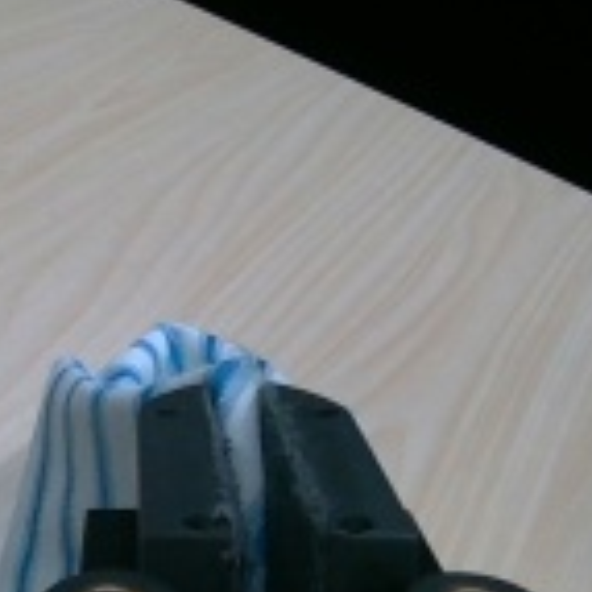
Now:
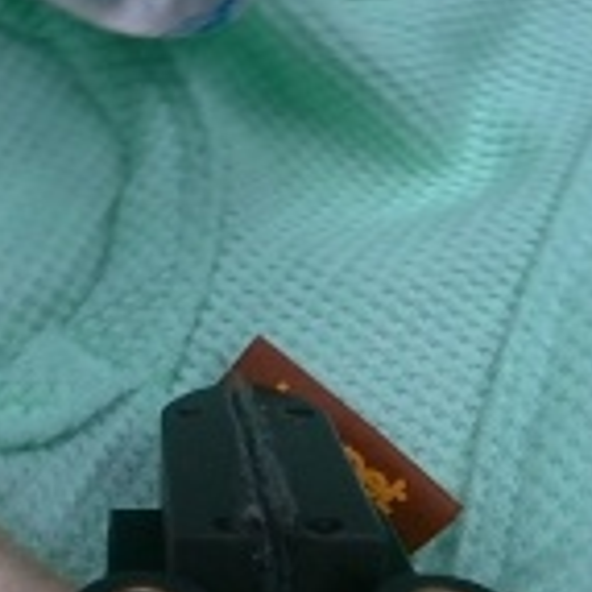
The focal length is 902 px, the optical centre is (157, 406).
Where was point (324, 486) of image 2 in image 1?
on the gripper
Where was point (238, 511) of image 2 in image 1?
on the gripper
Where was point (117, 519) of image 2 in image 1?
on the gripper
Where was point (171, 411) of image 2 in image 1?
on the gripper
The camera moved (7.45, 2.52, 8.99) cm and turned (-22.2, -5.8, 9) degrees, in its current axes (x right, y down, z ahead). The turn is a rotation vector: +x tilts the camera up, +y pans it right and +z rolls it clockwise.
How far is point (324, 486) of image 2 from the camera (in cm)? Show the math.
Same point in image 1: it moves with the camera, so can't triangulate
Depth by eye ≈ 8.1 cm
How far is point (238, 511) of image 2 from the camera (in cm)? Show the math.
Same point in image 1: it moves with the camera, so can't triangulate
Depth by eye ≈ 7.9 cm
